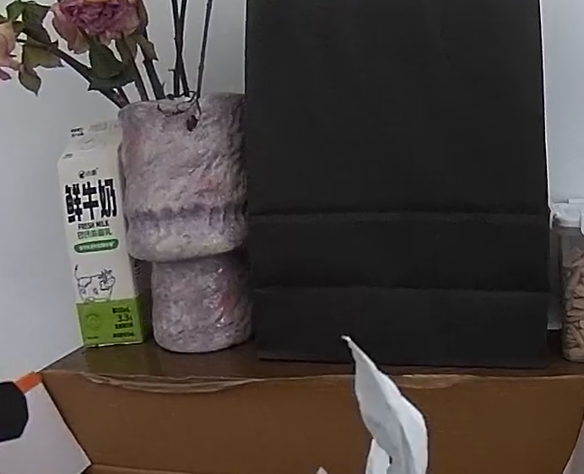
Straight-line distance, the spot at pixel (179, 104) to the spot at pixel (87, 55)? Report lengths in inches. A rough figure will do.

Best guess: 5 inches.

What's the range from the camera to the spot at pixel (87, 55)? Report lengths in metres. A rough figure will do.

0.59 metres or so.

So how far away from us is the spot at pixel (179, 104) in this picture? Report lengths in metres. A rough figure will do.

It's about 0.55 metres away.

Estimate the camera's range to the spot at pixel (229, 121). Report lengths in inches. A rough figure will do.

I'd estimate 23 inches.

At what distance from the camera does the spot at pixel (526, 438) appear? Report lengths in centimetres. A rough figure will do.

Maybe 29 centimetres.

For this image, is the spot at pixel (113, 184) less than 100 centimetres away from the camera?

yes

